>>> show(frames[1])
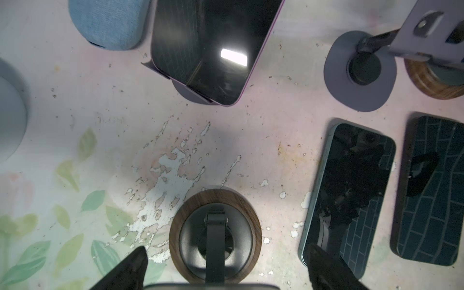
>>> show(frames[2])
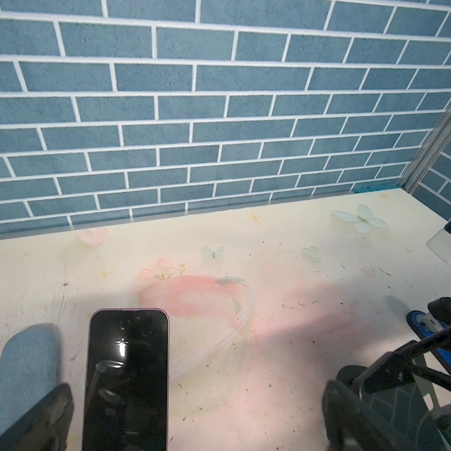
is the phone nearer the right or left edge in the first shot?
Right
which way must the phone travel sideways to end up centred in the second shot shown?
Right
